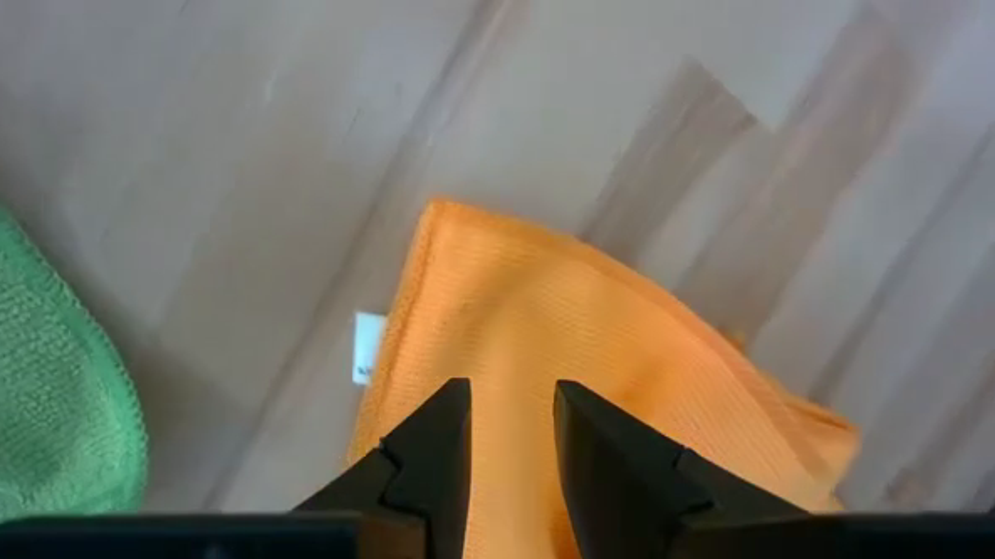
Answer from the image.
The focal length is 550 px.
Carrying the orange towel near 520,313 to the green towel near 32,418 means a horizontal move to the left in the frame.
Considering only the image's vertical axis, the way the green towel near 32,418 lies from the orange towel near 520,313 is down.
